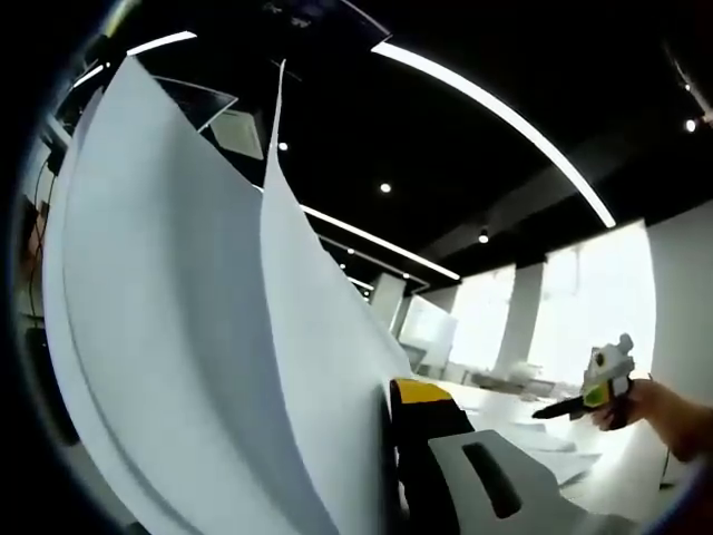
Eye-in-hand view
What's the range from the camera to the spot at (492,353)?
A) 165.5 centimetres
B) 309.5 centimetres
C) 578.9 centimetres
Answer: B
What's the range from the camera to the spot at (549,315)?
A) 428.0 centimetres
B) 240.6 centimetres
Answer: B
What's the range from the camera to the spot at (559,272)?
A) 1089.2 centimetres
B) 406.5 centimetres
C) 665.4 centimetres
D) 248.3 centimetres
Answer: D
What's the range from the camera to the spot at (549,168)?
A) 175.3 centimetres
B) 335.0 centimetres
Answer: A
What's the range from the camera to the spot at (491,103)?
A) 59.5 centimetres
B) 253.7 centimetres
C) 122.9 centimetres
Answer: C
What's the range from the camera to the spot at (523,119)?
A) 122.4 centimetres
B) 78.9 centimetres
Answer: A
